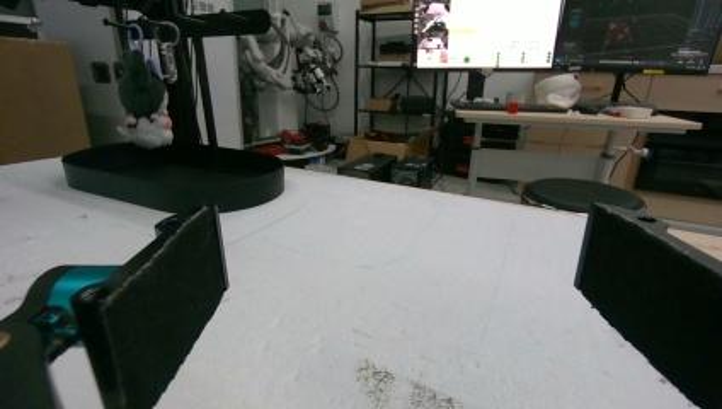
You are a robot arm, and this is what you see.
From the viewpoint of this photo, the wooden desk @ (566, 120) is 124.6 centimetres away.
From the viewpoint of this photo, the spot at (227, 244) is 30.0 centimetres away.
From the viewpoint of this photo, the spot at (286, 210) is 37.5 centimetres away.
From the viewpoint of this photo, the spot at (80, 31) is 196.8 centimetres away.
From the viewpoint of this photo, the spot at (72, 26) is 197.3 centimetres away.
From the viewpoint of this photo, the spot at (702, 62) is 135.5 centimetres away.
